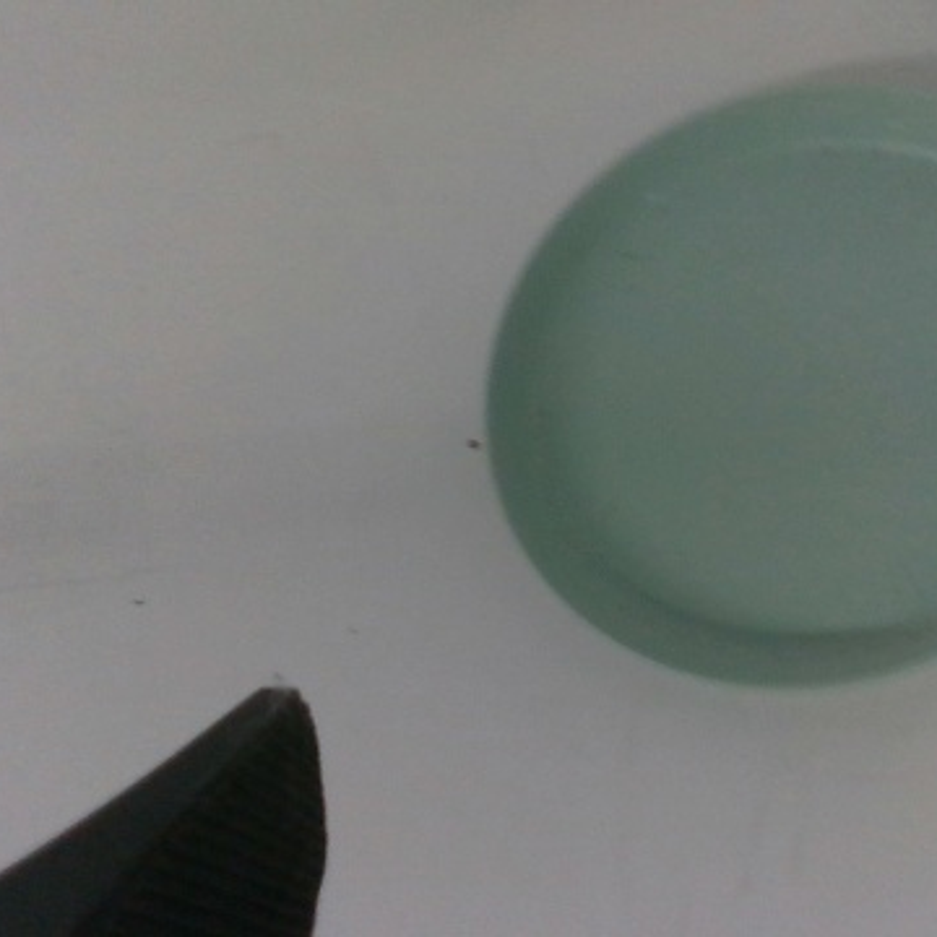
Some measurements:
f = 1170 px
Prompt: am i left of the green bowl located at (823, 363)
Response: Yes

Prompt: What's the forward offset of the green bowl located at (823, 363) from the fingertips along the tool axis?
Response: About 9.5 in

